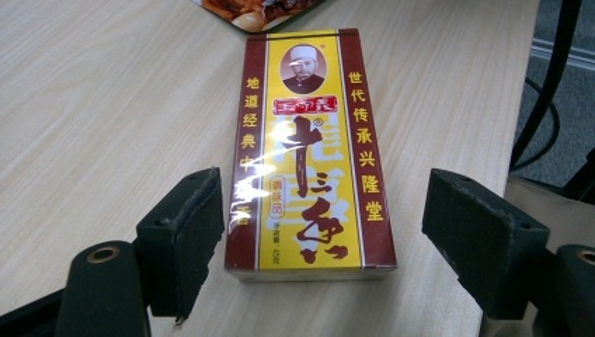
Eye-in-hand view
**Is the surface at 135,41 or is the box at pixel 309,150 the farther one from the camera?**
surface at 135,41

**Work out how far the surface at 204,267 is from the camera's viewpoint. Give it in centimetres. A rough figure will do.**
8

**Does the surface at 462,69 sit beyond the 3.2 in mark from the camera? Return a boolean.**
True

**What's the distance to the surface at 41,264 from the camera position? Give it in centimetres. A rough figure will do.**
13

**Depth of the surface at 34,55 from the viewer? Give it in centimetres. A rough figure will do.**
20

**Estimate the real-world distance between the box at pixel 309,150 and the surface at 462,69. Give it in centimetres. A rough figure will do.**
11

